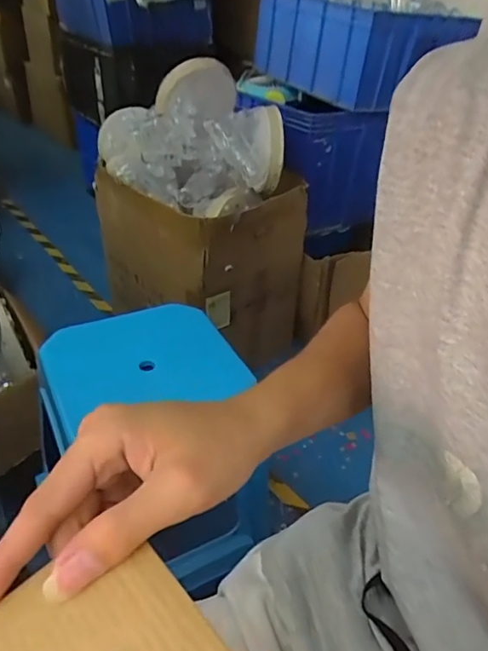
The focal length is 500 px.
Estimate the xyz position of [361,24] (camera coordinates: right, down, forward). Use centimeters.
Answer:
(26.6, -68.1, 110.0)

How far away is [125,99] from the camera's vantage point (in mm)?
1753

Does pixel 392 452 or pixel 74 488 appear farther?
pixel 392 452

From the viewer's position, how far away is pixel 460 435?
251mm

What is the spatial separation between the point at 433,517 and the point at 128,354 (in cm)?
57.9

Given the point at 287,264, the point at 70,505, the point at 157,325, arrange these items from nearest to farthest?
the point at 70,505, the point at 157,325, the point at 287,264

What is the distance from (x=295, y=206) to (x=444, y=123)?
995 mm

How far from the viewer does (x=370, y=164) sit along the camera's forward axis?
4.538 feet

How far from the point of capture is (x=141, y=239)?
4.444 ft

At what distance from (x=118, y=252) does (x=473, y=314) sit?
1.325m

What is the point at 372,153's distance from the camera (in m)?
1.358

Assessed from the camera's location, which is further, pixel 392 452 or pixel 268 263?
pixel 268 263

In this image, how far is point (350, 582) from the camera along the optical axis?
1.257 ft

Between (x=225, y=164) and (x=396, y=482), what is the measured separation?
1039mm

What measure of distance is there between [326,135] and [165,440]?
1.174 m

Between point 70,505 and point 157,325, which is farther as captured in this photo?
point 157,325

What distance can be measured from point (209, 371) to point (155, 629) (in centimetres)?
62.2

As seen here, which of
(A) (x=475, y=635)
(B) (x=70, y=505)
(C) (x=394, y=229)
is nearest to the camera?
(B) (x=70, y=505)

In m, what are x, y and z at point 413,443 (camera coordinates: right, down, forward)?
(0.107, 0.074, 0.313)

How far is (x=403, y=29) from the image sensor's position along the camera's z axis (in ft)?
3.732

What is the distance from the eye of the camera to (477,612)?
311 mm

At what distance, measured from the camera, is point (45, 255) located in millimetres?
2067

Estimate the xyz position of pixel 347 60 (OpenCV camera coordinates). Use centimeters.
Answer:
(24.7, -63.0, 116.1)
